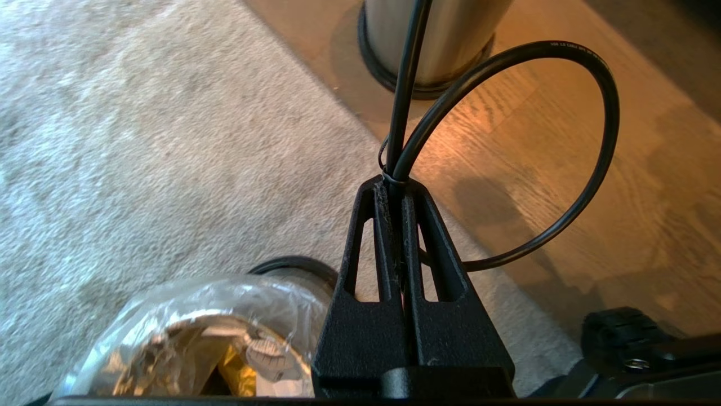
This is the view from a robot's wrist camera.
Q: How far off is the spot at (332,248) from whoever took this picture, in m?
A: 0.608 m
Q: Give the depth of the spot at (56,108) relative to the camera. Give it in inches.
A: 25.0 in
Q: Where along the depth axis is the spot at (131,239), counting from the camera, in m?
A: 0.621 m
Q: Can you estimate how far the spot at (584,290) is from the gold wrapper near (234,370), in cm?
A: 55.2 cm
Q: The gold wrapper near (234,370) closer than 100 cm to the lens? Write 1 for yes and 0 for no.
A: 1
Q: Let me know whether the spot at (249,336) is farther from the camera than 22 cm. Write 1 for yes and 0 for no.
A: 1
